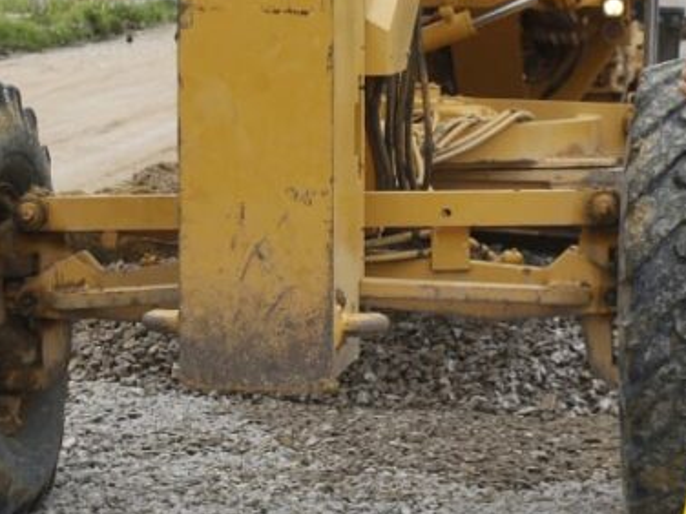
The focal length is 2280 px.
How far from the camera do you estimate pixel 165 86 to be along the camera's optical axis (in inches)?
1080

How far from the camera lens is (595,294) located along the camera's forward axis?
6889mm

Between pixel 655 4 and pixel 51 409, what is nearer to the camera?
pixel 51 409

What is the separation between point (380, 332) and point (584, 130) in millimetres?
2696

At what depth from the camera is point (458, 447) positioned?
26.6 ft

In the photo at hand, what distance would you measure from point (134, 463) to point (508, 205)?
189 cm

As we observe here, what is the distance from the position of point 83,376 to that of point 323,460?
1897 mm

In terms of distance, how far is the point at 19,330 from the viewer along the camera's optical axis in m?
7.27

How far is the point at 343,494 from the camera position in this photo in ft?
24.6

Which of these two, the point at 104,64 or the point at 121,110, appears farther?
the point at 104,64

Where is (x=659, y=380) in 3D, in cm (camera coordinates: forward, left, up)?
(650, -90, -35)

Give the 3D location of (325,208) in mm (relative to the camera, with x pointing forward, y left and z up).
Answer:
(6132, 46, 130)

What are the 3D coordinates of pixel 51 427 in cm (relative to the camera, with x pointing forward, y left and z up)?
(749, 94, -55)

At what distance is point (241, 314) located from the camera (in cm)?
616

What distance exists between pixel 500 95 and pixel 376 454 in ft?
8.67

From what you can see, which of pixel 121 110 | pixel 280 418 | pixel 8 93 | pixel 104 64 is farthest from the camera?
pixel 104 64

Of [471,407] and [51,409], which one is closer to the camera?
[51,409]

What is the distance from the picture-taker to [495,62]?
9.99 metres

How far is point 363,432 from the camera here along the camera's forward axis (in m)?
8.34

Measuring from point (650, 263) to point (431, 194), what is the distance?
29.8 inches

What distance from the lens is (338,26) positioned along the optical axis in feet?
20.4

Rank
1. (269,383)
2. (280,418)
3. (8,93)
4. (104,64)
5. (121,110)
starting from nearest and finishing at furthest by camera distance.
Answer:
(269,383) < (8,93) < (280,418) < (121,110) < (104,64)

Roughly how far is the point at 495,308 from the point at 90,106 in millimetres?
17839
